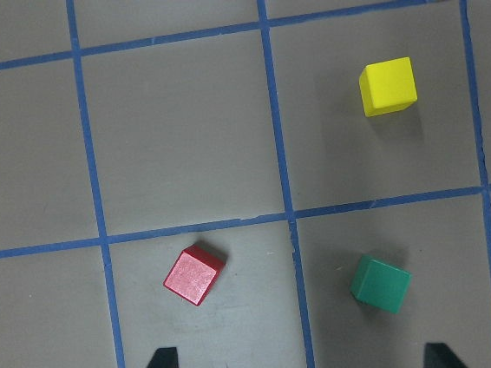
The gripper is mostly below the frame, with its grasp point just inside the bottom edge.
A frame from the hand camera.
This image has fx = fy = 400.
Query: how far is the red block in front of gripper along the direction its pointing
Reply in plain English.
Result: 0.294 meters from the fingertips.
Query: From the jaws, how far left or right is the red block? Reply in plain English.
Result: From here, 0.100 meters to the left.
